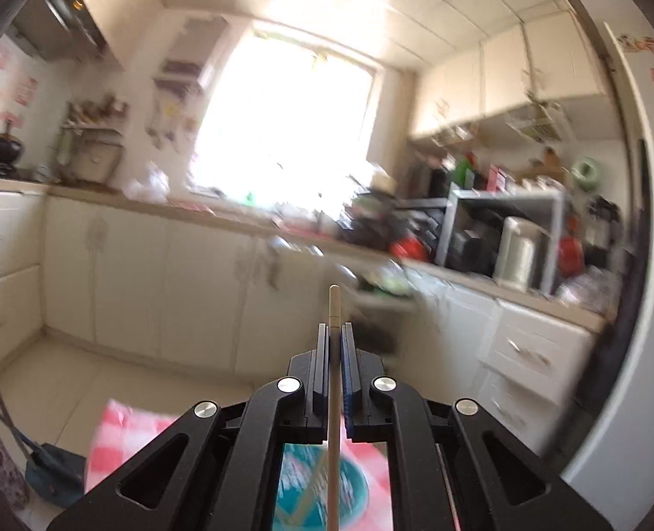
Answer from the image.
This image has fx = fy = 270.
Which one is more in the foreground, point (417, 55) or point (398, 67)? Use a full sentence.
Point (417, 55) and point (398, 67) differ in depth, and the closer of them is point (417, 55).
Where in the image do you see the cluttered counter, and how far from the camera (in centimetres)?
(484, 242), 112.6 centimetres
